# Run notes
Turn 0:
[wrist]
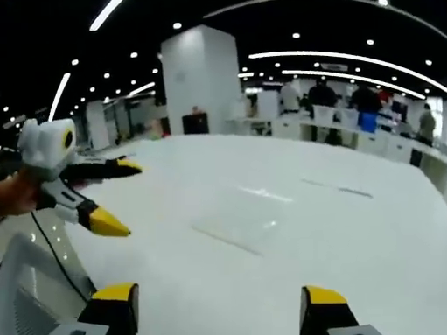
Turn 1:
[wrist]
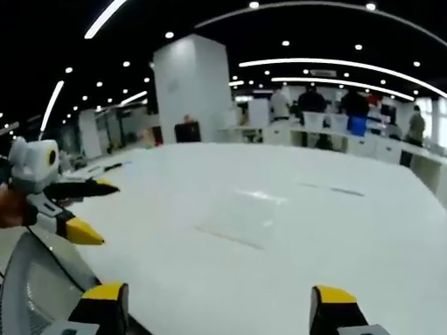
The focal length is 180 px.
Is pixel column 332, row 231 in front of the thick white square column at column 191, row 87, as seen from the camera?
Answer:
yep
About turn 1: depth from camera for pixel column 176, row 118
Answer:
Around 2.927 metres.
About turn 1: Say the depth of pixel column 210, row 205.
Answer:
Somewhere near 0.496 metres.
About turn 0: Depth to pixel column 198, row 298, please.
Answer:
I'd estimate 0.190 metres.
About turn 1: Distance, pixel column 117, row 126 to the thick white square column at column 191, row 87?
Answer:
It's about 3.597 metres.
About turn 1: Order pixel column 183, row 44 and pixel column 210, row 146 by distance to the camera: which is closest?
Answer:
Pixel column 210, row 146 is closest.
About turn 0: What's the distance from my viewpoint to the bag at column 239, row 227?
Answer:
The camera is 0.312 metres from the bag at column 239, row 227.
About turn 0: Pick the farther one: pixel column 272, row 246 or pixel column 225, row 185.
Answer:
That's pixel column 225, row 185.
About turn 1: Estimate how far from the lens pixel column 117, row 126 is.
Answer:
Pixel column 117, row 126 sits about 5.010 metres away.
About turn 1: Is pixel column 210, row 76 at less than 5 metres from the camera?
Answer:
yep
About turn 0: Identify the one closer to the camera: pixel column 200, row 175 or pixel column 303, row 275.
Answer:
It looks like pixel column 303, row 275 is nearer.
